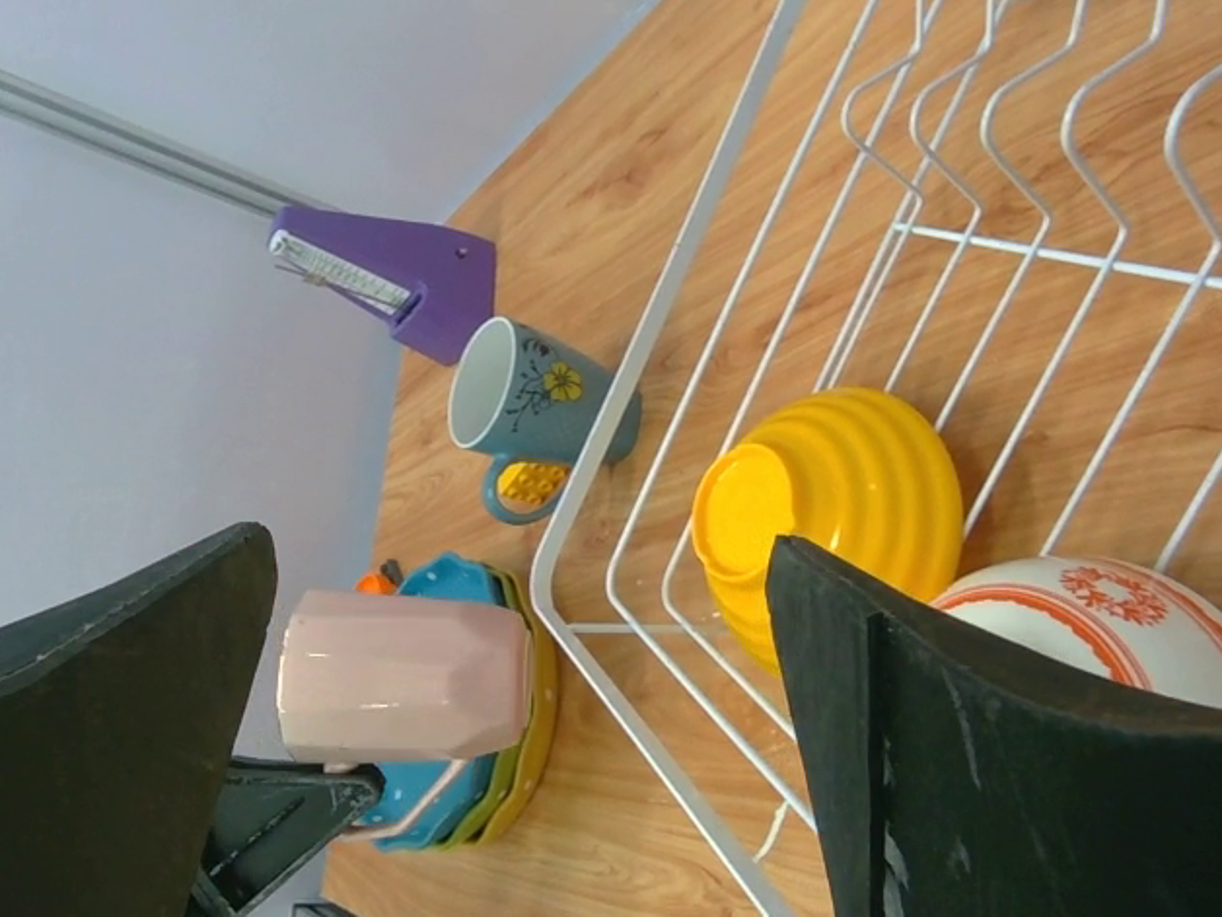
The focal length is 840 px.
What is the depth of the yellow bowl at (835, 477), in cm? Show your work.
Physical size ~ 10.0 cm
Edge pixels: (705, 571), (950, 461)
Size in the image = sqrt((950 - 705)**2 + (571 - 461)**2) = 269 px
Distance = focal length * physical size / size in the image = 840 * 10.0 / 269 = 31.2 cm
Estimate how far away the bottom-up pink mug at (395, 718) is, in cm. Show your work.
Physical size ~ 11.2 cm
Edge pixels: (278, 710), (524, 727)
Size in the image = sqrt((524 - 278)**2 + (727 - 710)**2) = 247 px
Distance = focal length * physical size / size in the image = 840 * 11.2 / 247 = 38.1 cm
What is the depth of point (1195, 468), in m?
0.266
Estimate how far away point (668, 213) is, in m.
0.570
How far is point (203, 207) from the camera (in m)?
0.919
